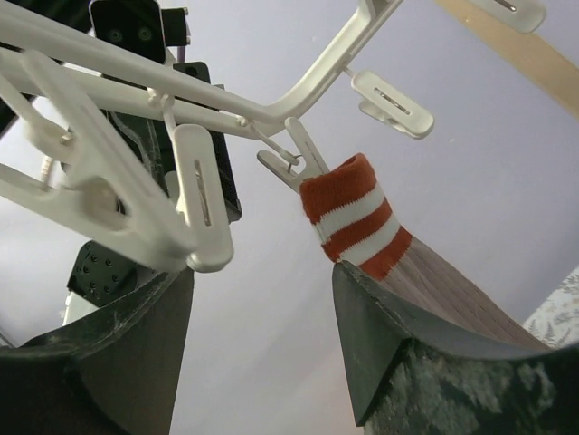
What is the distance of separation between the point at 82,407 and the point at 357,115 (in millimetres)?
703

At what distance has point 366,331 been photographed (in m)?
0.100

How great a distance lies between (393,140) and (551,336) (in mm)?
386

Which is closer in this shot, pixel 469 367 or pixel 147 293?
pixel 469 367

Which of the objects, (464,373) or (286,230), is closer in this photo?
(464,373)

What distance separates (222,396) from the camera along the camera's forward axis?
71.4cm

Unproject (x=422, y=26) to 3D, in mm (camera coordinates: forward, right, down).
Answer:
(709, 233, -338)

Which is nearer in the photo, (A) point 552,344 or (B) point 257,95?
(A) point 552,344

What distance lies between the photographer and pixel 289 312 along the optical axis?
711 millimetres

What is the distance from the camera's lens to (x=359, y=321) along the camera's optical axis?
107 mm

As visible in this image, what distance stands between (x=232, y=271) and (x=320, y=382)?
0.258 meters

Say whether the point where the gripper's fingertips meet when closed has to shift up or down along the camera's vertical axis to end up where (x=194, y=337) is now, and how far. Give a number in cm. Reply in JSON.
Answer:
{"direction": "down", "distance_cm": 20.4}

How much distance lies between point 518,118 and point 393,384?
75.7 centimetres

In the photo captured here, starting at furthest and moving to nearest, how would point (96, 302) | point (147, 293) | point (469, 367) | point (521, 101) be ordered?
point (521, 101)
point (96, 302)
point (147, 293)
point (469, 367)

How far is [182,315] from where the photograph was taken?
12.3 centimetres

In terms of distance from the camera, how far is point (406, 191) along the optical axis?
27.84 inches

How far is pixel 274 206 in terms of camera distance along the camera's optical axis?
0.714 m

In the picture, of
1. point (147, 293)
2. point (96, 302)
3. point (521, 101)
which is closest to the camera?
point (147, 293)

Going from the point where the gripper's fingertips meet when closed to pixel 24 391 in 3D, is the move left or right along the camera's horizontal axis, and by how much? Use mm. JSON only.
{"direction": "left", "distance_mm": 23}

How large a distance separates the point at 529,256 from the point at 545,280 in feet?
0.151

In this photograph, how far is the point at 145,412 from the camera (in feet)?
0.283

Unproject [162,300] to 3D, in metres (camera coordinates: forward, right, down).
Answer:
(0.101, -0.034, 0.022)

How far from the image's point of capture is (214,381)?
0.715 meters

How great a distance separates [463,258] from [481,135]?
0.218 m

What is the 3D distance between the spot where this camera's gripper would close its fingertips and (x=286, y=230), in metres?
0.564

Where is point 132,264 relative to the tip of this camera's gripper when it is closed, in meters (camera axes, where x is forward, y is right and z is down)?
(0.153, -0.114, 0.017)

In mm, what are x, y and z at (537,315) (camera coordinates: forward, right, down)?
(638, 391, 156)
